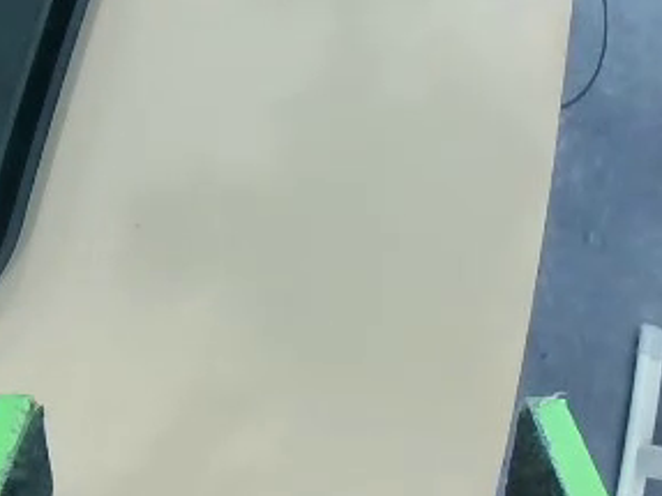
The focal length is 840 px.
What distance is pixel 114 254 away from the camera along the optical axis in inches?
12.85

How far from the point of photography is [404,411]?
0.368m

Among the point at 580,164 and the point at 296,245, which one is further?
the point at 580,164

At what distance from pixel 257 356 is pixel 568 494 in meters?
0.236

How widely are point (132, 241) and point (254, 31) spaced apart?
0.351 feet

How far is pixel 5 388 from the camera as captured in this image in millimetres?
306

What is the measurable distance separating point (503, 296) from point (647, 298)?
3.917 feet

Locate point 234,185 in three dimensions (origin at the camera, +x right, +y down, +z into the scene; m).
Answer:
(-0.041, -0.026, 0.347)

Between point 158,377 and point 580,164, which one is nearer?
point 158,377

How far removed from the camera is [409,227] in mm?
377

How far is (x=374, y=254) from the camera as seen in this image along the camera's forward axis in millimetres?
369

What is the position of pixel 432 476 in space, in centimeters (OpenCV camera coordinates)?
(4.7, 10.5, 37.1)

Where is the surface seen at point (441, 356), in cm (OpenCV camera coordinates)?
(5.1, 5.0, 37.7)

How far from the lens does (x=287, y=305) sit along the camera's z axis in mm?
352

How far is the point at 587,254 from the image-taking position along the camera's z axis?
4.682 feet

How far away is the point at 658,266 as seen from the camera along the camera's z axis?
4.884 feet

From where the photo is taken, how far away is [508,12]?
40.9cm

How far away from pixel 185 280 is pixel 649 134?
53.68 inches

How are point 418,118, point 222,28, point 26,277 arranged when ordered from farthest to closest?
point 418,118, point 222,28, point 26,277

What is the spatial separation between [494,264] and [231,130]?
0.140 meters

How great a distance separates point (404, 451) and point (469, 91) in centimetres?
17.2

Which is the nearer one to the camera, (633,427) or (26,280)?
(26,280)

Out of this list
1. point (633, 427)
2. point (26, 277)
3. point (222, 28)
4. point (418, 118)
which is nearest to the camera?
point (26, 277)
